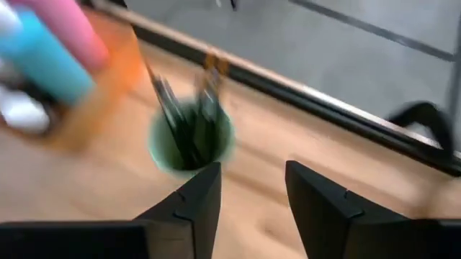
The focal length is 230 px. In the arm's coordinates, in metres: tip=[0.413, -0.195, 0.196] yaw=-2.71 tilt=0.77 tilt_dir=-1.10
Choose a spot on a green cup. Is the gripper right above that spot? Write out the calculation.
Green cup: at (166, 154)
Where the gripper would land: (248, 208)
Error right in the image ≈ -0.083 m
Error up in the image ≈ 0.044 m
Image right, in the arm's axes = (cos(yaw), sin(yaw)) = (cos(-2.71), sin(-2.71)) = (-0.908, -0.418)
Image up, in the arm's axes = (-sin(yaw), cos(yaw)) = (0.418, -0.908)
Move = error right · image right + error up · image up = -0.083 · (-0.908, -0.418) + 0.044 · (0.418, -0.908) = (0.094, -0.005) m
Target = tip + move = (0.413, -0.195) + (0.094, -0.005) = (0.507, -0.200) m
Distance to move = √(0.094² + (-0.005)²) = 0.094 m
Lined up (within 0.02 m)? 0.094 ≥ 0.02, so no
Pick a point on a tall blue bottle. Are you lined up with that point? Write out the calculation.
Tall blue bottle: at (32, 49)
Where the gripper would land: (248, 208)
Error right in the image ≈ -0.204 m
Error up in the image ≈ 0.129 m
Image right, in the arm's axes = (cos(yaw), sin(yaw)) = (cos(-2.71), sin(-2.71)) = (-0.908, -0.418)
Image up, in the arm's axes = (-sin(yaw), cos(yaw)) = (0.418, -0.908)
Move = error right · image right + error up · image up = -0.204 · (-0.908, -0.418) + 0.129 · (0.418, -0.908) = (0.239, -0.032) m
Target = tip + move = (0.413, -0.195) + (0.239, -0.032) = (0.652, -0.227) m
Distance to move = √(0.239² + (-0.032)²) = 0.241 m
Lined up (within 0.02 m)? 0.241 ≥ 0.02, so no
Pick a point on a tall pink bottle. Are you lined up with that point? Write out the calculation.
Tall pink bottle: at (60, 13)
Where the gripper would land: (248, 208)
Error right in the image ≈ -0.217 m
Error up in the image ≈ 0.203 m
Image right, in the arm's axes = (cos(yaw), sin(yaw)) = (cos(-2.71), sin(-2.71)) = (-0.908, -0.418)
Image up, in the arm's axes = (-sin(yaw), cos(yaw)) = (0.418, -0.908)
Move = error right · image right + error up · image up = -0.217 · (-0.908, -0.418) + 0.203 · (0.418, -0.908) = (0.282, -0.094) m
Target = tip + move = (0.413, -0.195) + (0.282, -0.094) = (0.695, -0.289) m
Distance to move = √(0.282² + (-0.094)²) = 0.297 m
Lined up (within 0.02 m)? 0.297 ≥ 0.02, so no
